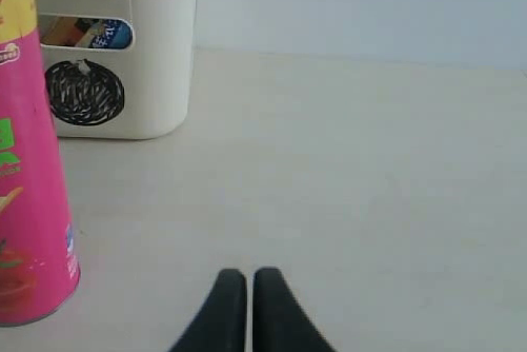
Input: How far from the tips of my gripper is the circle bin at pixel (x=143, y=79)?
Output: 34.5 centimetres
